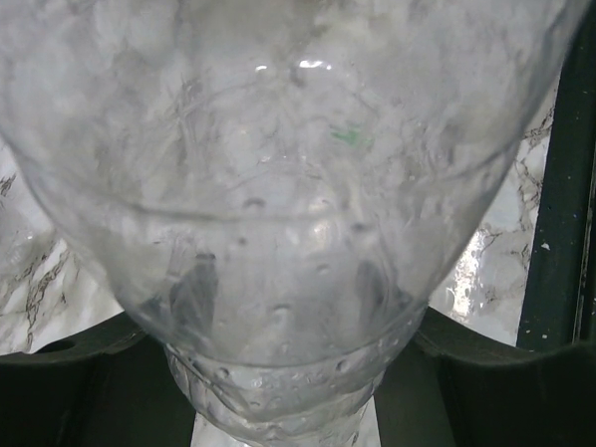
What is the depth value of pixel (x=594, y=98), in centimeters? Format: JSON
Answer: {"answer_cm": 27.9}
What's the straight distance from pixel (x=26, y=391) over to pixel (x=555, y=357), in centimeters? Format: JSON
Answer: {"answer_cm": 6.2}
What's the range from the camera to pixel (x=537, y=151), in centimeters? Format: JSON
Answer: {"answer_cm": 26.5}
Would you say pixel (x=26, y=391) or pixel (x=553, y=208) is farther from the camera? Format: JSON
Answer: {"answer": "pixel (x=553, y=208)"}
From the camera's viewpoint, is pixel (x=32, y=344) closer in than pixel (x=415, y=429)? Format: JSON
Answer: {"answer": false}
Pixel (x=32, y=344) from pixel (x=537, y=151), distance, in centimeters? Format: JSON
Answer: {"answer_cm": 36.7}
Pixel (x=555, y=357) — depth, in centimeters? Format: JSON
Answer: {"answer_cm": 3.8}
